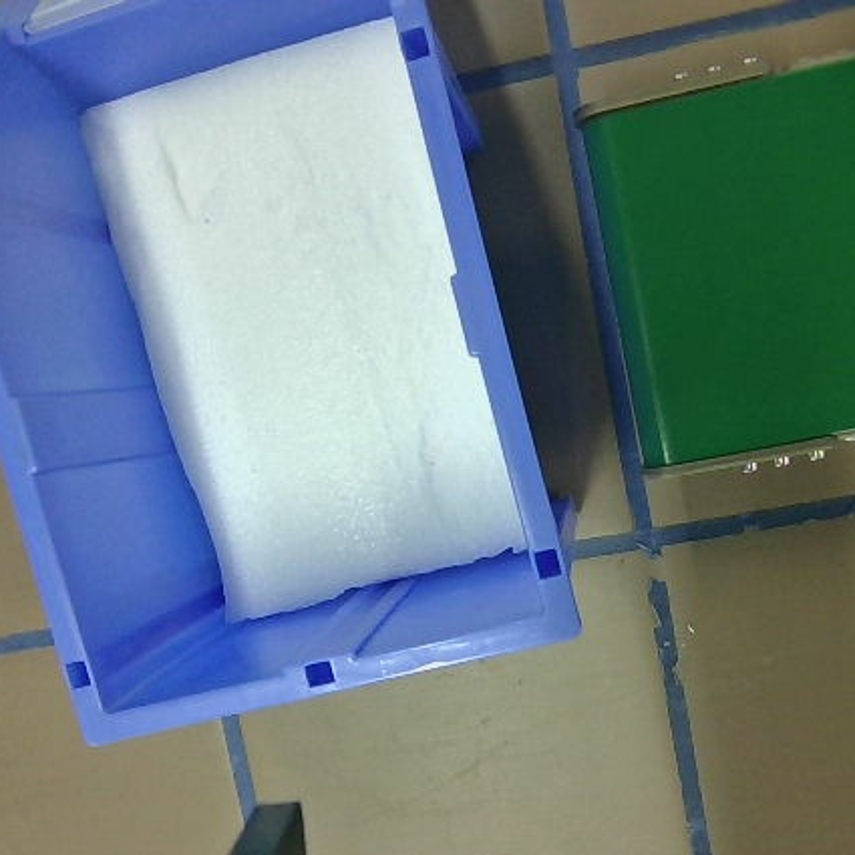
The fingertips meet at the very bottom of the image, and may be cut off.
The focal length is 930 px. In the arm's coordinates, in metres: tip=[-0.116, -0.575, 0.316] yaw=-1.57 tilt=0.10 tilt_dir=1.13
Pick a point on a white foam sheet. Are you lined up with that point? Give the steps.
White foam sheet: pixel (266, 182)
Where the gripper would land: (594, 552)
Error right in the picture ≈ -0.151 m
Error up in the picture ≈ 0.183 m
Picture right, in the arm's axes = (cos(yaw), sin(yaw)) = (cos(-1.57), sin(-1.57)) = (0.001, -1.000)
Picture up, in the arm's axes = (-sin(yaw), cos(yaw)) = (1.000, 0.001)
Move = error right × picture right + error up × picture up = -0.151 × (0.001, -1.000) + 0.183 × (1.000, 0.001) = (0.183, 0.151) m
New position = tip + move = (-0.116, -0.575) + (0.183, 0.151) = (0.067, -0.424) m
Length of the move = √(0.183² + 0.151²) = 0.237 m
Lined up (within 0.02 m)? 0.237 ≥ 0.02, so no
